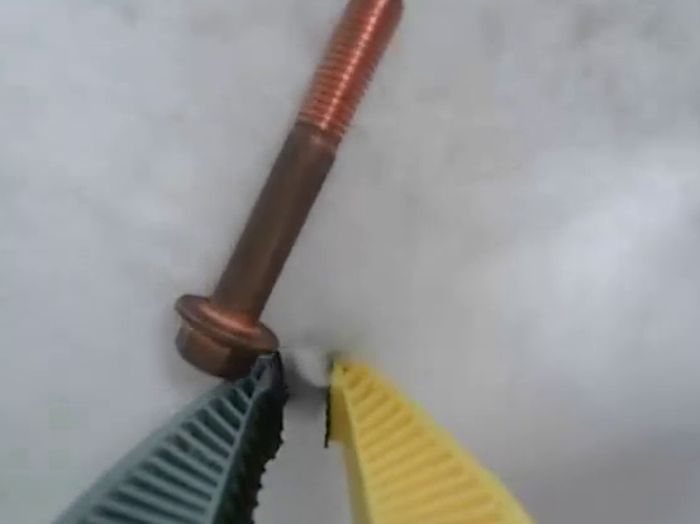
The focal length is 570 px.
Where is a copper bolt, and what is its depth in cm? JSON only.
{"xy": [289, 191], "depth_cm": 11.5}
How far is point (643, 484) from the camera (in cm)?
13.9
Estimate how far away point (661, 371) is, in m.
0.134
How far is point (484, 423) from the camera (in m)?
0.134
